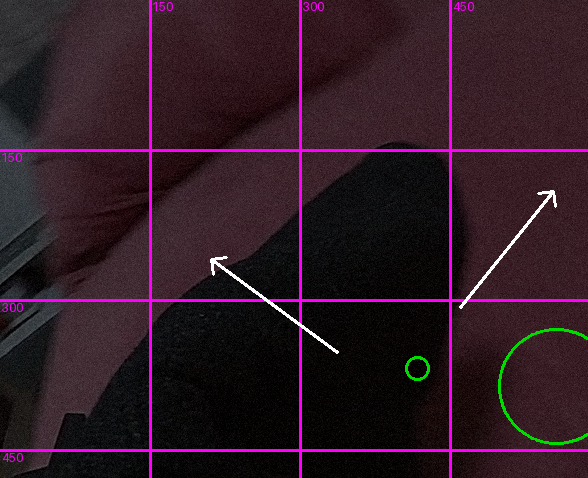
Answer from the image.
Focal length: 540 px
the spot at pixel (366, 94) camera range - 34.4 inches
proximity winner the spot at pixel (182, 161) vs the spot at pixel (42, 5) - the spot at pixel (182, 161)
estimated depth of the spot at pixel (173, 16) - 41.5 inches
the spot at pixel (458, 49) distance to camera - 31.9 inches
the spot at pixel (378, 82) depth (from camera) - 35.1 inches
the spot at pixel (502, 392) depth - 14.2 inches
